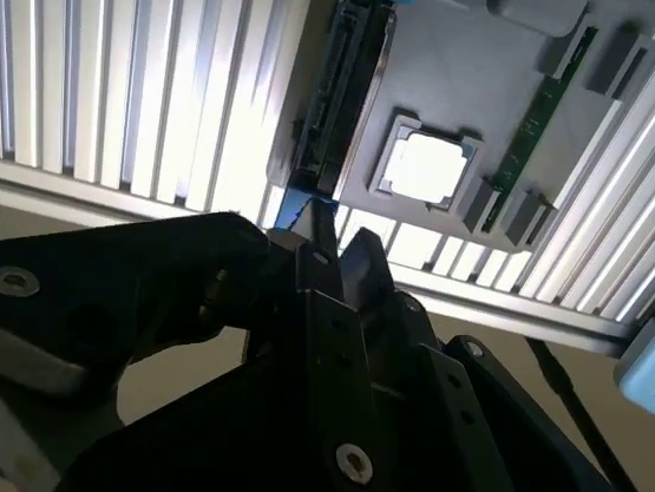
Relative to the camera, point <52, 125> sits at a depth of 31.8 cm.
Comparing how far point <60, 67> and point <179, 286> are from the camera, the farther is point <60, 67>.
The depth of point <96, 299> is 7.4 cm.
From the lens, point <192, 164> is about 33.3 cm away.
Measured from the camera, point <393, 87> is 29.9 cm away.
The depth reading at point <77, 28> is 29.1 cm.
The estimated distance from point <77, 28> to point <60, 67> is 2.8 cm.
